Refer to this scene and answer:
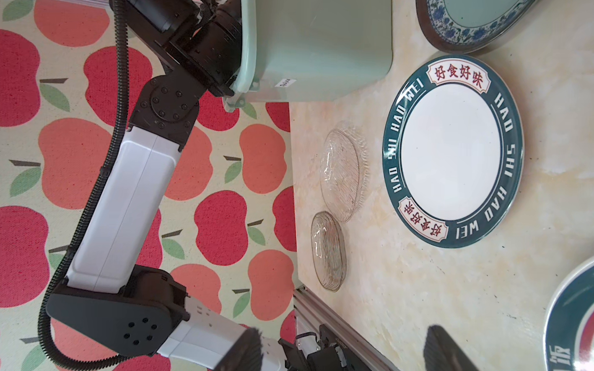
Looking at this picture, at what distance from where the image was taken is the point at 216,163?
799 millimetres

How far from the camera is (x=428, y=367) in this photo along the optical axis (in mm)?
88

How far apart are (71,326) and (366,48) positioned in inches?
17.02

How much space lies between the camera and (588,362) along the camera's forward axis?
6.55 inches

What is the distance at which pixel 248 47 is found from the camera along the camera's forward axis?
0.895ft

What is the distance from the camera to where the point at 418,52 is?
0.310m

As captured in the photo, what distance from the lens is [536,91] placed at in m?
0.191

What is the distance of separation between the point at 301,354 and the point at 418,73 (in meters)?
0.486

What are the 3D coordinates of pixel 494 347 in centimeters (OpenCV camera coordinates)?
(18.5, 14.3, 23.9)

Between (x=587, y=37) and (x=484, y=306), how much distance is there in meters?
0.222

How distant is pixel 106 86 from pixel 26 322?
19.32 inches

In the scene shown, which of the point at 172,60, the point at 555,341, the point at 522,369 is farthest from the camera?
the point at 172,60

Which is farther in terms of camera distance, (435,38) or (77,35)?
(77,35)

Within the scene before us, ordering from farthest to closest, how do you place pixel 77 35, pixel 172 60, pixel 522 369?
pixel 77 35 > pixel 172 60 > pixel 522 369

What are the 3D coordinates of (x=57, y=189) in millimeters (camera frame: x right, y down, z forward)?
(-500, 7, 696)

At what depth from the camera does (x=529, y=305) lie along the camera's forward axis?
20.6 centimetres

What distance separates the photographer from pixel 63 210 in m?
0.698

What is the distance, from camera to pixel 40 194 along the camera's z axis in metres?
0.687

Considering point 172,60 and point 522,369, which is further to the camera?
point 172,60

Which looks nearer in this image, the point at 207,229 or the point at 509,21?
the point at 509,21

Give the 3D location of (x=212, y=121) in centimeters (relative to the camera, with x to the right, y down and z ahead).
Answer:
(-21.6, -16.3, 80.0)

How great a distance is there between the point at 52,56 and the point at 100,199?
558 mm

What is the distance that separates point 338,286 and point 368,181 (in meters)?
0.203
